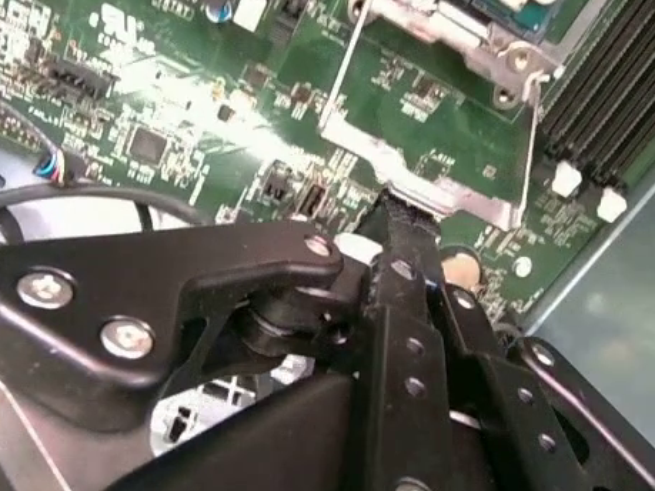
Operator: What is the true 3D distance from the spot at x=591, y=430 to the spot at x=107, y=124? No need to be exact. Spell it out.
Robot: seven inches
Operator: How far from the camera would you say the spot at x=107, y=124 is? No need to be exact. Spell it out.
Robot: eight inches
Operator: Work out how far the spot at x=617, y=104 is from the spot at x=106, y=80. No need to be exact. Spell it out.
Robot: seven inches
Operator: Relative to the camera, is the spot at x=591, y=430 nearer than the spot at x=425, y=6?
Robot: yes
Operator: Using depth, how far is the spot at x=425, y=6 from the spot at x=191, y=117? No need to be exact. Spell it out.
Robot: three inches
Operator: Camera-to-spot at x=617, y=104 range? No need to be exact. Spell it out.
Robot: seven inches
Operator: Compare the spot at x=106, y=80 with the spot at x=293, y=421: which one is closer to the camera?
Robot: the spot at x=293, y=421
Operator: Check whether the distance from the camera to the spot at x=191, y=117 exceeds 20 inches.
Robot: no
